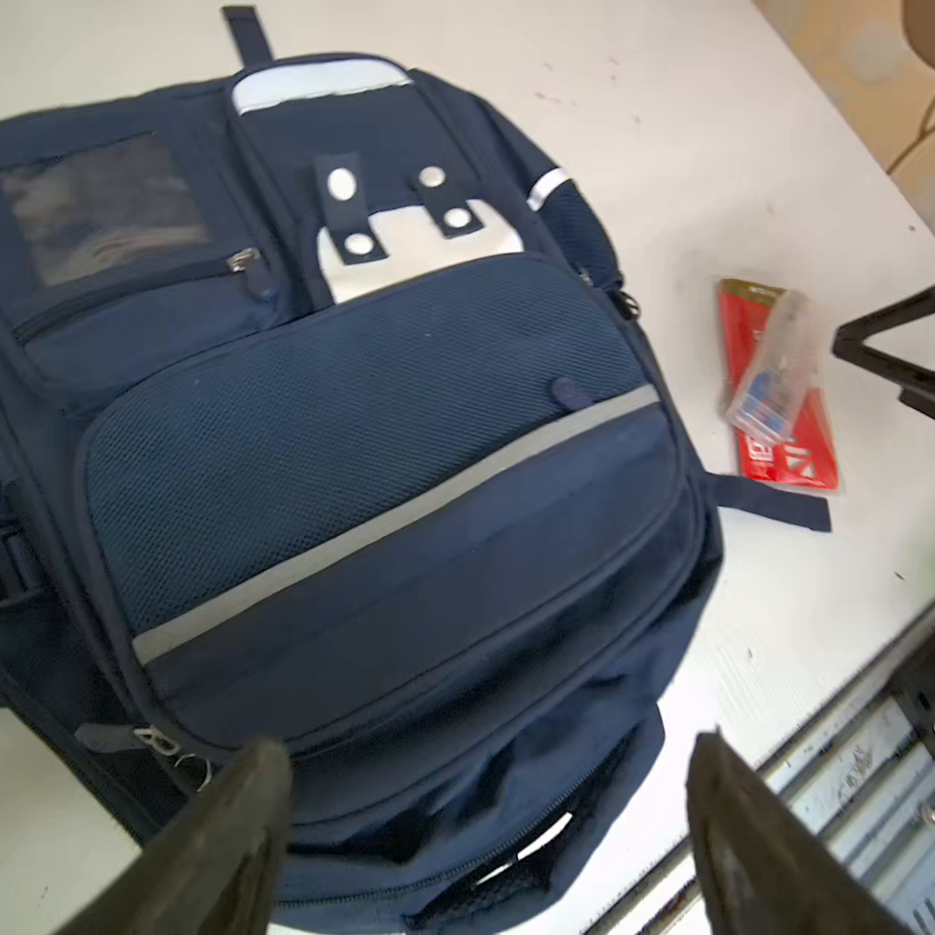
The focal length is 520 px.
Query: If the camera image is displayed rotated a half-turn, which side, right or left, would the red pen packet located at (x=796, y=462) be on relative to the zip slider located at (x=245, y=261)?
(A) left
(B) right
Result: A
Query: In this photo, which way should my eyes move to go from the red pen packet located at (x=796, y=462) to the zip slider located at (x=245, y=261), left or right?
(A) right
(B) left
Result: B
